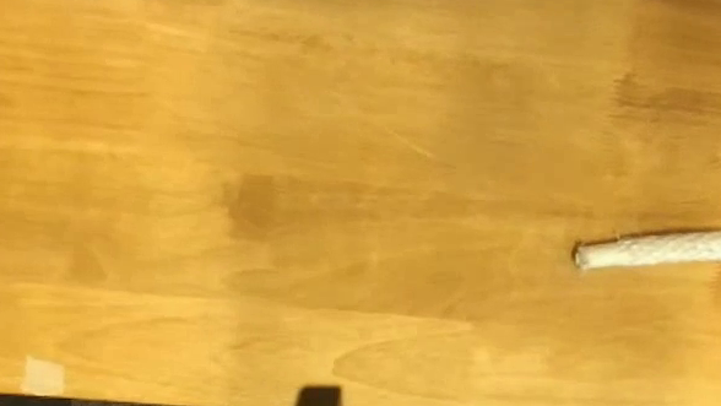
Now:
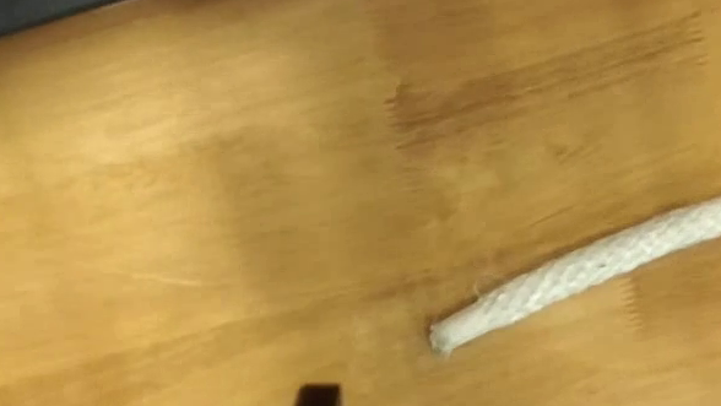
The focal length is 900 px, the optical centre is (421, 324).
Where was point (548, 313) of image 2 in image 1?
[659, 268]
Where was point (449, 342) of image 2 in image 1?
[587, 263]
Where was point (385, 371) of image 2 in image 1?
[532, 265]
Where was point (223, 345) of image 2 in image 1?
[431, 206]
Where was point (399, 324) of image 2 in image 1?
[556, 237]
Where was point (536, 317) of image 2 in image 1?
[650, 267]
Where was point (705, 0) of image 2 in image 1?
out of view
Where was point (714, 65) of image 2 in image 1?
out of view
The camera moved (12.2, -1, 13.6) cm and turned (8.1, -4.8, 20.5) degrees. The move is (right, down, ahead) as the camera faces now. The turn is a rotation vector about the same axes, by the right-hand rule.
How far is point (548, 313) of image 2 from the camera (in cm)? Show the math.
Same point in image 1: (659, 268)
Lens distortion: small
Corrected for the turn = (659, 268) rotated by (-8.1, 4.8, -20.5) degrees = (726, 298)
Parallax in x = 726 - 548 = 178 px
Pixels from centre = 726 - 421 = 305 px
Depth = (focal length * move right - pixels from centre * move ahead) / parallax = (900 * 12.2 - 305 * 13.6) / 178 = (10980 - 4148) / 178 = 6832 / 178 = 38.4 cm
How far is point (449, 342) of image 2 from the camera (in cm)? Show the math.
Same point in image 1: (587, 263)
Lens distortion: small
Corrected for the turn = (587, 263) rotated by (-8.1, 4.8, -20.5) degrees = (654, 319)
Parallax in x = 654 - 449 = 205 px
Pixels from centre = 654 - 421 = 233 px
Depth = (focal length * move right - pixels from centre * move ahead) / parallax = (900 * 12.2 - 233 * 13.6) / 205 = (10980 - 3168.8) / 205 = 7811.2 / 205 = 38.1 cm
